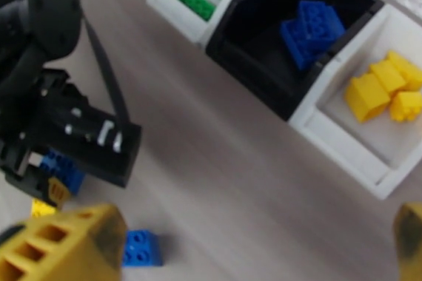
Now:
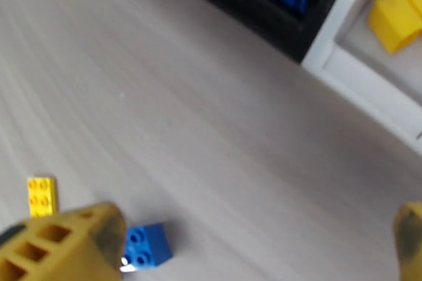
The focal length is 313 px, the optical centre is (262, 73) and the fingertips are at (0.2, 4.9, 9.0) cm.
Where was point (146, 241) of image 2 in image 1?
[147, 242]
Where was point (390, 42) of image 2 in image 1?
[360, 111]
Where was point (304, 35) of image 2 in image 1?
[292, 99]
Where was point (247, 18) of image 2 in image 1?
[250, 81]
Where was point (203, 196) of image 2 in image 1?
[197, 217]
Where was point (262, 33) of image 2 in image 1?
[260, 95]
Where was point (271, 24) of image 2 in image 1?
[268, 89]
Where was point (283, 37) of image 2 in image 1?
[275, 100]
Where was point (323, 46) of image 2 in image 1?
[306, 109]
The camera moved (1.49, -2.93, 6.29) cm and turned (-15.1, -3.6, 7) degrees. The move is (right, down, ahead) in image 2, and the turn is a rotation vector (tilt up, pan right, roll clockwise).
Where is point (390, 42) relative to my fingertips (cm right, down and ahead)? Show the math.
Match in image 1: (360, 111)
Lens distortion: too large to triangulate
Depth ≈ 25.0 cm
Right of the camera ≈ 11.0 cm
Down from the camera ≈ -2.7 cm
Offset = (right, down, depth) - fingertips = (11.0, -2.7, 25.0) - (0.2, 4.9, 9.0) = (10.8, -7.6, 16.0) cm
Between the fingers? no
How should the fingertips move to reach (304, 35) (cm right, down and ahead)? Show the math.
Match in image 1: (292, 99)
Lens distortion: small
Corrected for the turn = (292, 99) rotated by (15.1, 3.6, -7) degrees = (311, 11)
Disparity in y = 11 - 35 = -24 px
Pixels from centre = 11 - 73 = -62 px
Depth = (focal length × move down - pixels from centre × move ahead) / disparity = (313 × (-2.93) - (-62) × 6.29) / (-24) = (-917.09 - (-389.98)) / (-24) = -527.11 / (-24) = 22.0 cm
Right of the camera = (x - centre x) × depth / focal length = (304 - 262) × 22.0 / 313 = 3.0 cm
Down from the camera = (y - centre y) × depth / focal length = (35 - 73) × 22.0 / 313 = -2.7 cm
Offset = (right, down, depth) - fingertips = (3.0, -2.7, 22.0) - (0.2, 4.9, 9.0) = (2.8, -7.6, 13.0) cm
Between the fingers? no
